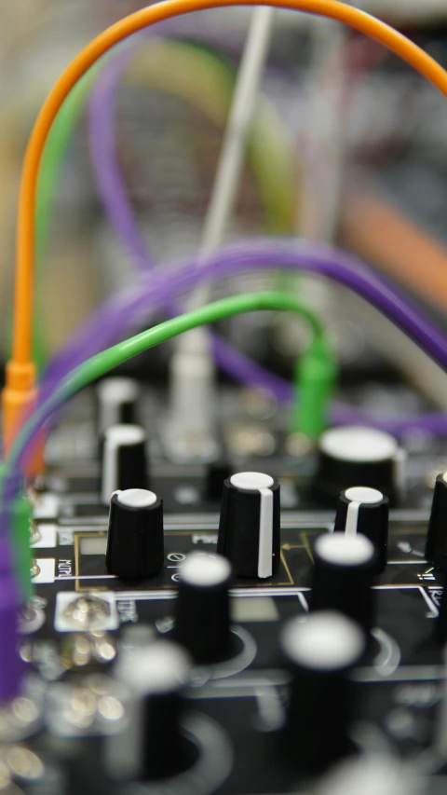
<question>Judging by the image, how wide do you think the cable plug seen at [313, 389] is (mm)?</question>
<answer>7</answer>
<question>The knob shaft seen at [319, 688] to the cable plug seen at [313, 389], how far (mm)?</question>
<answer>93</answer>
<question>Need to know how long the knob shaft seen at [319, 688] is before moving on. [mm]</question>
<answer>17</answer>
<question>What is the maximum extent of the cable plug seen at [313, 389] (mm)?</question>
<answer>17</answer>
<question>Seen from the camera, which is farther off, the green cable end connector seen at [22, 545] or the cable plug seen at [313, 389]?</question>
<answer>cable plug</answer>
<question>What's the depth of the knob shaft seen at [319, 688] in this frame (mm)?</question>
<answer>143</answer>
